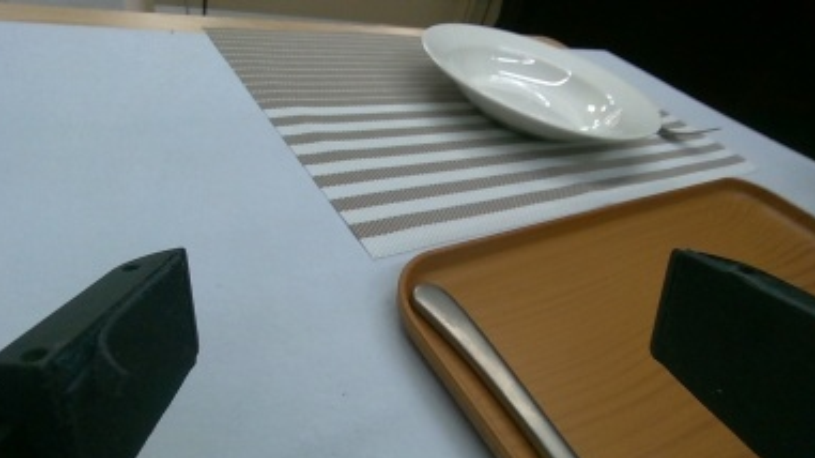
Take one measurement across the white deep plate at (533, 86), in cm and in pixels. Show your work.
Physical size ~ 19.3 cm
Edge pixels: (425, 48), (655, 130)
Size in the image = sqrt((655 - 425)**2 + (130 - 48)**2) = 244 px
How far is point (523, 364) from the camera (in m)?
0.198
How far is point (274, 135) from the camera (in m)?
0.293
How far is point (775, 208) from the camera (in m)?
0.374
